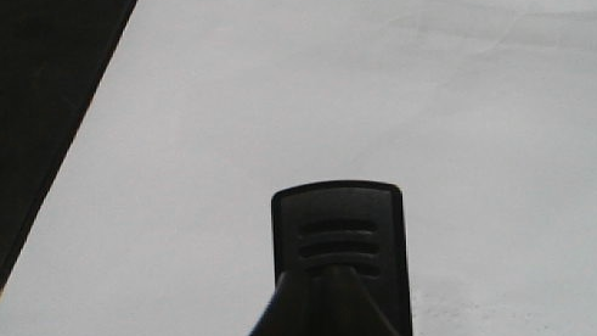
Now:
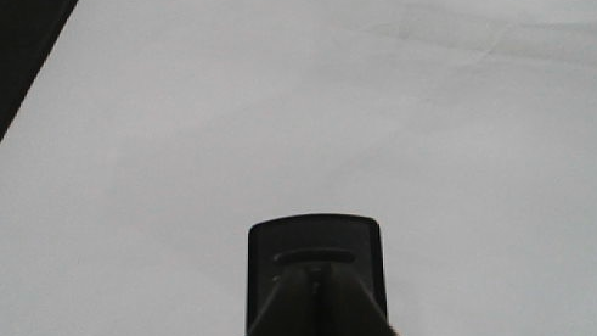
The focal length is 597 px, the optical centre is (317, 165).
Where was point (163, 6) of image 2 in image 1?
[211, 5]
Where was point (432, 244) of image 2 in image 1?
[446, 210]
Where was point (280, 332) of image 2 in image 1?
on the gripper
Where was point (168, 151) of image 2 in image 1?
[219, 134]
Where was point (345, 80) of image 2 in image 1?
[372, 69]
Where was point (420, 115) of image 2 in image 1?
[437, 98]
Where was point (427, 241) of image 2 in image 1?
[442, 208]
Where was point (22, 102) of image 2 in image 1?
[95, 94]
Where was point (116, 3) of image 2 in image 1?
[169, 3]
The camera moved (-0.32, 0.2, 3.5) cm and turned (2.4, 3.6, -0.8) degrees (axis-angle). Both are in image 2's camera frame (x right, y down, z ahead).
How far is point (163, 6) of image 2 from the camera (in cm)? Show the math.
In image 1: (211, 5)
Lens distortion: small
Without the rotation = (211, 5) rotated by (-2.4, -3.6, 0.8) degrees = (175, 28)
Disparity in y = 28 - 6 = 22 px
Pixels from centre = 28 - 165 = -137 px
Depth = (focal length * move down - pixels from centre * move ahead) / disparity = (597 * 0.2 - (-137) * 3.5) / 22 = (119.4 - (-479.5)) / 22 = 598.9 / 22 = 27.2 cm
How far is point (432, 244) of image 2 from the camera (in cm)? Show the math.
In image 1: (446, 210)
Lens distortion: small
Without the rotation = (446, 210) rotated by (-2.4, -3.6, 0.8) degrees = (407, 236)
Disparity in x = 407 - 432 = -25 px
Pixels from centre = 407 - 317 = 90 px
Depth = (focal length * move right - pixels from centre * move ahead) / disparity = (597 * (-0.32) - 90 * 3.5) / (-25) = (-191.04 - 315) / (-25) = -506.04 / (-25) = 20.2 cm
